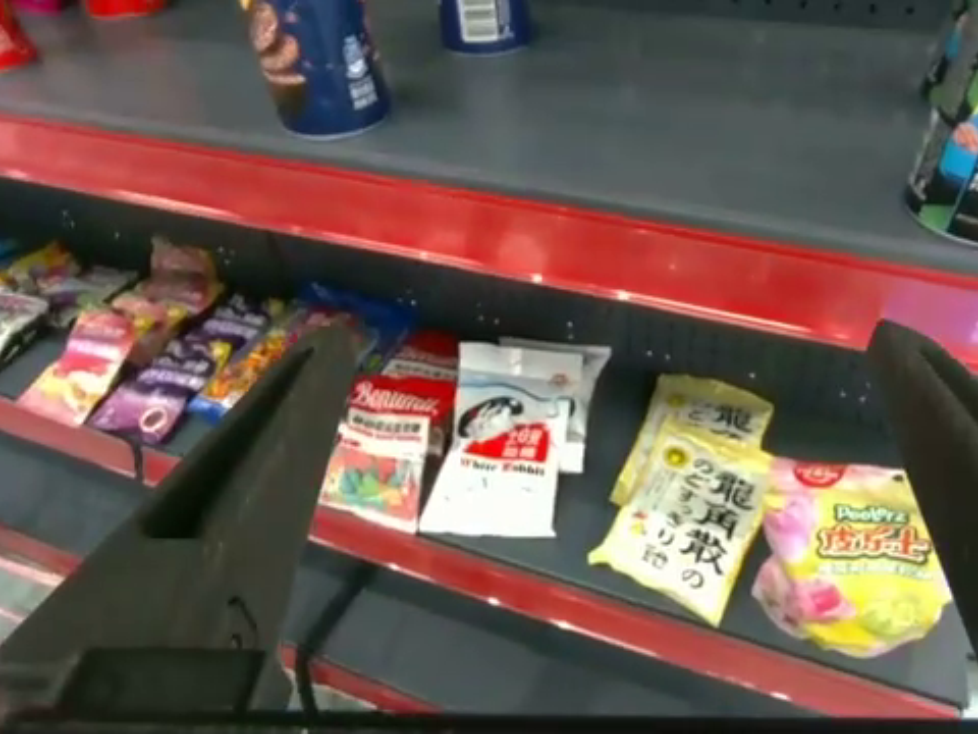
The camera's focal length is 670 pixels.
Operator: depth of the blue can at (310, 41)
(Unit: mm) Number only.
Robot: 346
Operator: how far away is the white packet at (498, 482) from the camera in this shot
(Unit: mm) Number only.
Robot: 698
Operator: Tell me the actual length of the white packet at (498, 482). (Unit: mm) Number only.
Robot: 215
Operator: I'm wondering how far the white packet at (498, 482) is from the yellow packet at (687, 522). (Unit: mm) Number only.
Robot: 197
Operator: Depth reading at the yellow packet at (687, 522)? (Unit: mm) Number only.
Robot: 663
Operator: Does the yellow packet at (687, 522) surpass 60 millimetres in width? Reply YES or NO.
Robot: YES
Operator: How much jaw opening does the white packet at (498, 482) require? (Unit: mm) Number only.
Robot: 117
